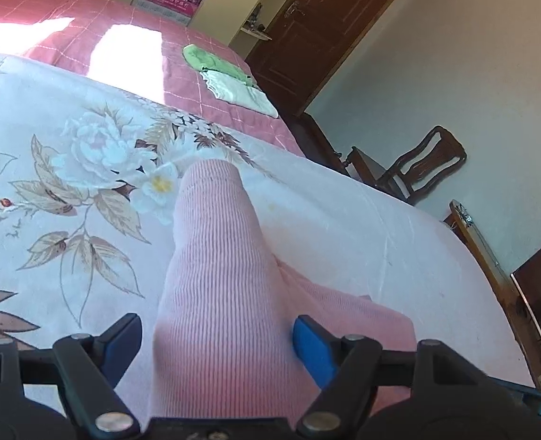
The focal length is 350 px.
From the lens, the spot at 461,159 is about 2.1m away.
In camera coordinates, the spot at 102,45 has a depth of 0.9m.
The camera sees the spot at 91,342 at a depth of 0.1m.
